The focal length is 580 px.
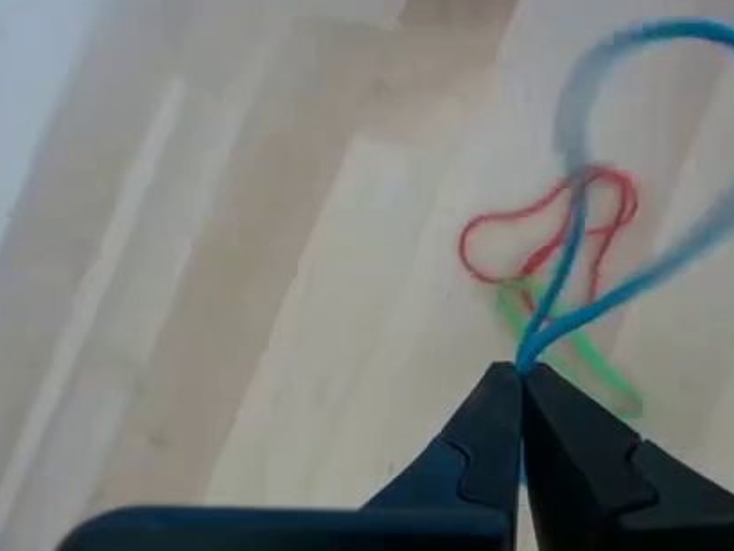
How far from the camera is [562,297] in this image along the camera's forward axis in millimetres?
239

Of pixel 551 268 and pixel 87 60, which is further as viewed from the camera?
pixel 87 60

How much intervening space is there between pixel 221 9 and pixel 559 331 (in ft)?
0.701

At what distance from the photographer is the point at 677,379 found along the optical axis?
0.741ft

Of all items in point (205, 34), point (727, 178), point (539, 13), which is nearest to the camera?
point (727, 178)

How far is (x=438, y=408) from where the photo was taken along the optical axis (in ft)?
0.816

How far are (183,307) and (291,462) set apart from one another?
86 millimetres

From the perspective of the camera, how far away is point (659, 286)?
230mm

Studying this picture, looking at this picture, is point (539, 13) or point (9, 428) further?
point (9, 428)

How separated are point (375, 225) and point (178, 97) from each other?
0.369 ft

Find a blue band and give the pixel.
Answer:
(677, 173)

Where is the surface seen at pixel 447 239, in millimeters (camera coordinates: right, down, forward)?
(36, -16, 252)

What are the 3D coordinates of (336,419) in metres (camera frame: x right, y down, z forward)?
(-0.013, 0.063, 0.259)

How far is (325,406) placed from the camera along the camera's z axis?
0.855ft

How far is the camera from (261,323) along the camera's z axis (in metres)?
0.270

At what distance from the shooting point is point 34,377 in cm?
29.4

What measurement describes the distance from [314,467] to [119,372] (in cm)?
10.2

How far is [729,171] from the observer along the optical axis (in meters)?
0.226
